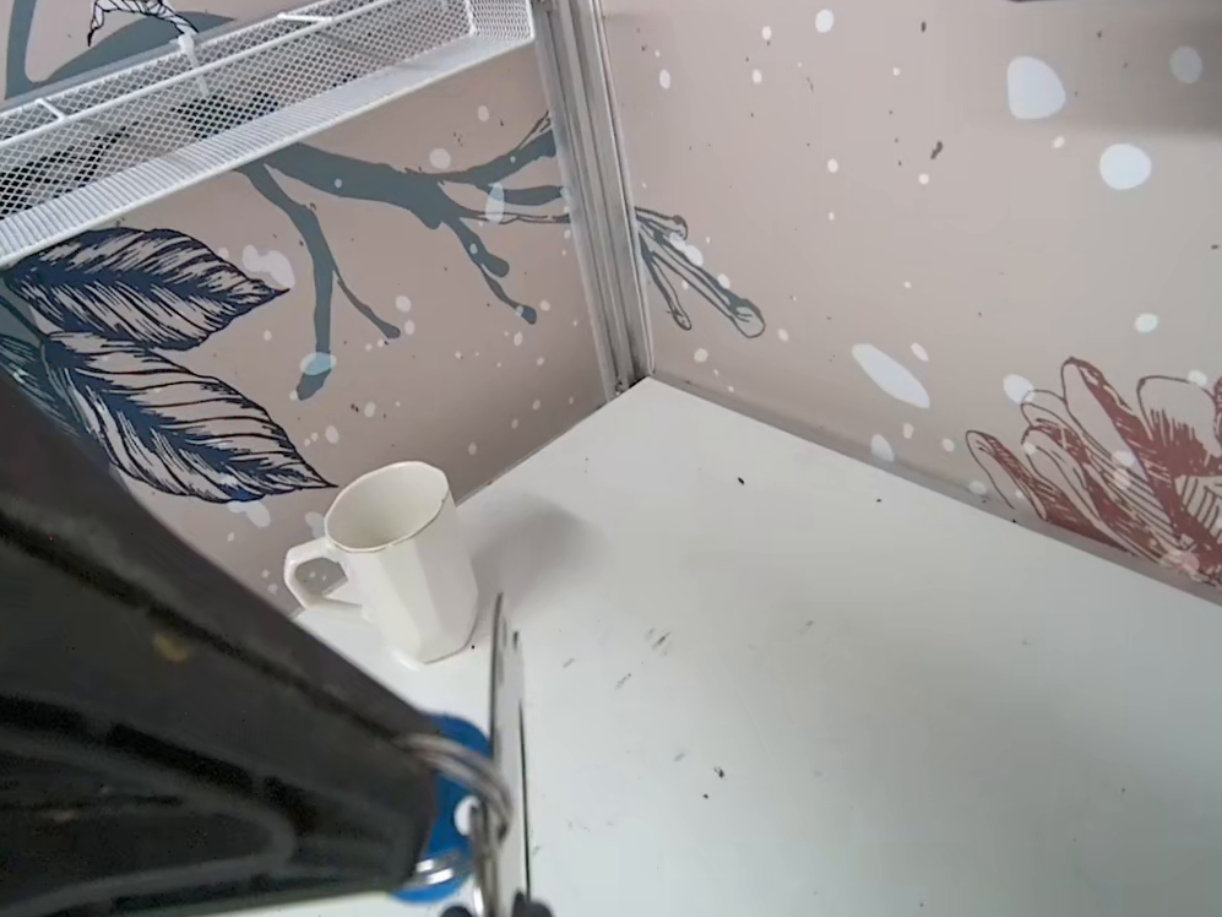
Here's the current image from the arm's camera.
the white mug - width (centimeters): 11.6
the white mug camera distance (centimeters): 50.8
